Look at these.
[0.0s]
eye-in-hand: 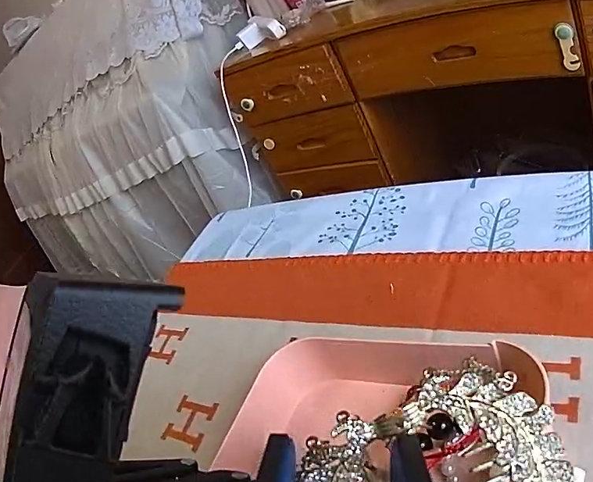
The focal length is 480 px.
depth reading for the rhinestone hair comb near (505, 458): 11.1cm
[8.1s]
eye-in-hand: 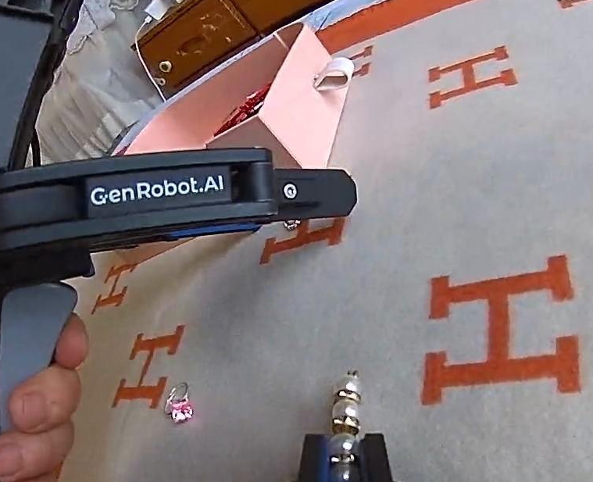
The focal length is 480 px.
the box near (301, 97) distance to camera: 24.6cm
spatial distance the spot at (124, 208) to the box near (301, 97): 15.5cm
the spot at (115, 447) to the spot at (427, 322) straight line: 16.4cm
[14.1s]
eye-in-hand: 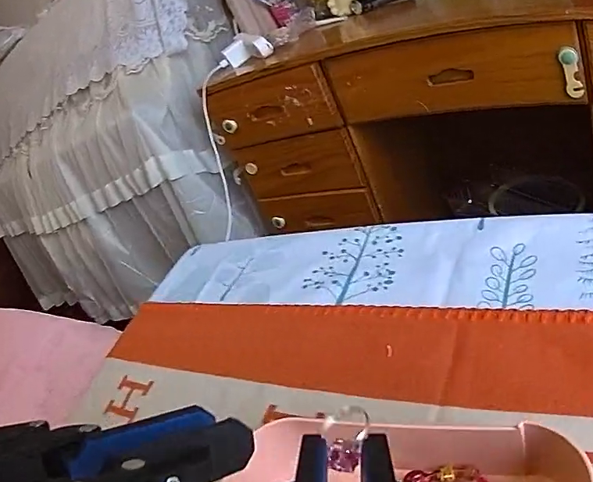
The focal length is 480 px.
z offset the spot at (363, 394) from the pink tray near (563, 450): 12.6cm
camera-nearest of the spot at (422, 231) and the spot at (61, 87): The spot at (422, 231)
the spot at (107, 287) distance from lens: 167.9cm
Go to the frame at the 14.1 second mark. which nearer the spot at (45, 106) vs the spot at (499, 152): The spot at (499, 152)
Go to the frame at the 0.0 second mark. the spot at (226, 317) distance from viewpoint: 44.2cm
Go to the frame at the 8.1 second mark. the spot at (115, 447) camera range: 20.7cm
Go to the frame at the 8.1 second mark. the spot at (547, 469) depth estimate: 9.3cm
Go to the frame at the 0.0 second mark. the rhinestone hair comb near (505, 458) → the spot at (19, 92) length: 230.0cm
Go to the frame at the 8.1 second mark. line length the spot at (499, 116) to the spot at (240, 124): 11.5cm
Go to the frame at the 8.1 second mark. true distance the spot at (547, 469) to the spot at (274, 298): 13.2cm
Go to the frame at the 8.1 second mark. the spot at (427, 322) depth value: 14.5cm
